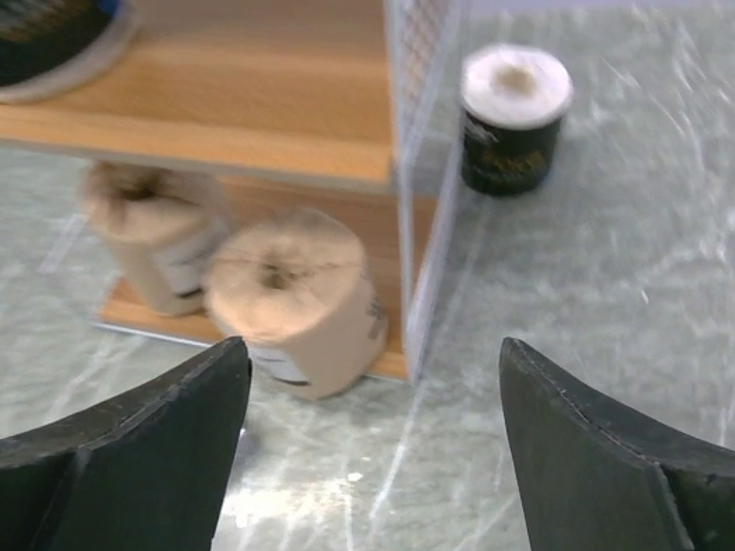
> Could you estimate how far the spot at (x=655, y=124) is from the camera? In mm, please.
580
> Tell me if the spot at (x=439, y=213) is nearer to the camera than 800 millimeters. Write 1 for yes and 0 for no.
1
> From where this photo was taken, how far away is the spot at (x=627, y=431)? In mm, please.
83
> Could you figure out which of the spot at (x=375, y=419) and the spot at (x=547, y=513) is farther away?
spot at (x=375, y=419)
